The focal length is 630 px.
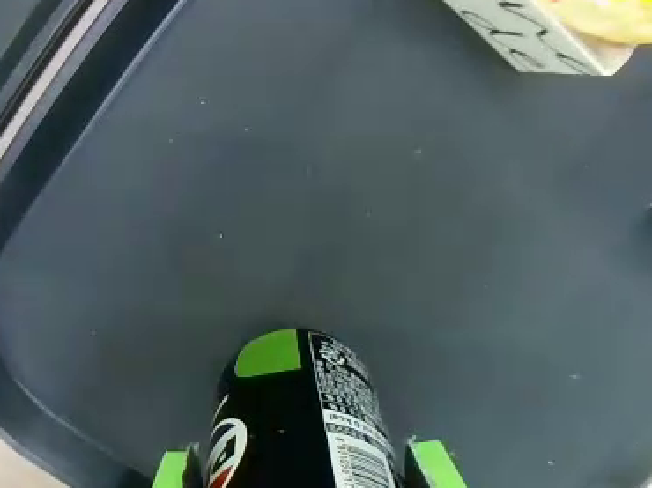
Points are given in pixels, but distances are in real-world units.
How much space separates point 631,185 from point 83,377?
0.662 feet

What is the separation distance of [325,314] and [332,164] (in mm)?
49

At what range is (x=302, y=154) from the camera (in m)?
0.192

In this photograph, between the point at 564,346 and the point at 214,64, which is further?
the point at 564,346

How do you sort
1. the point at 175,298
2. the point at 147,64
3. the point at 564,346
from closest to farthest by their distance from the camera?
the point at 147,64 → the point at 175,298 → the point at 564,346

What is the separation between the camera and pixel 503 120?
0.196 meters

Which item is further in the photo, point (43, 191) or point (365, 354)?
point (365, 354)

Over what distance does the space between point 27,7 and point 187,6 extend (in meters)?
0.049

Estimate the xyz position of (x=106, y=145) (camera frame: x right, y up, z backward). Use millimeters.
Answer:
(-66, 31, -183)

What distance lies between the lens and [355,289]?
0.674 feet

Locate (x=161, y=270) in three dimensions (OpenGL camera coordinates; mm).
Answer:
(-52, -8, -196)

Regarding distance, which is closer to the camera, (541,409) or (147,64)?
(147,64)

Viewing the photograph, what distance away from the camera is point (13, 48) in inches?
6.72

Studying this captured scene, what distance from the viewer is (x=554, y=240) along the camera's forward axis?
0.686 ft

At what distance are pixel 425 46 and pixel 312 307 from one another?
0.090 meters

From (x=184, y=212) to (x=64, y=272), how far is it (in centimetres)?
4.4

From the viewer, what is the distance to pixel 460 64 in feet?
0.622

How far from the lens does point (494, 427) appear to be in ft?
0.746

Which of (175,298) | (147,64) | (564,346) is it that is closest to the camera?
(147,64)

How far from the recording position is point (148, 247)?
0.193 m

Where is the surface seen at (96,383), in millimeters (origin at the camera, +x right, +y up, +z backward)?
(-78, -46, -203)

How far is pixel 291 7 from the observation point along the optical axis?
0.588 ft

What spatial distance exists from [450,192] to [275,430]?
3.99 inches
